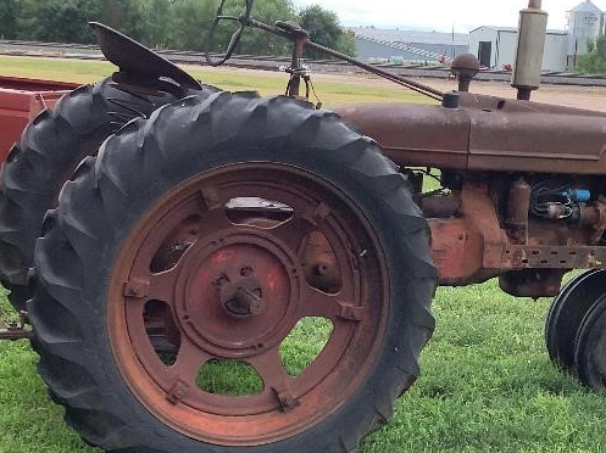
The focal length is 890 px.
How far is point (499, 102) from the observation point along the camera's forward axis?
164 inches

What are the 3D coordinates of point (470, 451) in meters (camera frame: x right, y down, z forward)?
(0.66, 0.89, 3.46)

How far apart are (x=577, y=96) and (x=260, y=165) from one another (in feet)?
105

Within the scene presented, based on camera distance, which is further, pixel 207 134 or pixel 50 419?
pixel 50 419

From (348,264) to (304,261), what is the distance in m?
0.22

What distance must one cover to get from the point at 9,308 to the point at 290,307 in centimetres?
270

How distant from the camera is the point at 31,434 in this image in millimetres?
3519

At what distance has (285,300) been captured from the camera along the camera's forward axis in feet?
11.1

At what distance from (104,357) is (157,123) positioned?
783 millimetres

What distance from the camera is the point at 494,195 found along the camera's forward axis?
418 cm

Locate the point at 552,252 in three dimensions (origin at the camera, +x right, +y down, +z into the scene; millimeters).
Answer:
(1192, 122, 4160)

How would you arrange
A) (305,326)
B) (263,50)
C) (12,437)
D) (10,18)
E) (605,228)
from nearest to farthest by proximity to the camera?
(12,437) → (605,228) → (305,326) → (263,50) → (10,18)

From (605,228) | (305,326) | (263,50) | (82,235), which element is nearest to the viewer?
(82,235)

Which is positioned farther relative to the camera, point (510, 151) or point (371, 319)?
point (510, 151)

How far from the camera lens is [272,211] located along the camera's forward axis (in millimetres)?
3505

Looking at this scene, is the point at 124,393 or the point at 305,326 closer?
the point at 124,393

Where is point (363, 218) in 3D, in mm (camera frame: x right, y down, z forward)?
(223, -28, 3256)

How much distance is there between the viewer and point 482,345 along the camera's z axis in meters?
5.01

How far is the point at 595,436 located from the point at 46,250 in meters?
2.29

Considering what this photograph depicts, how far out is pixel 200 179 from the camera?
10.3 feet

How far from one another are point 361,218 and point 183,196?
0.63 m

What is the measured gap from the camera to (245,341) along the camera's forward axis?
336 centimetres

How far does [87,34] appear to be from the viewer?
209 feet
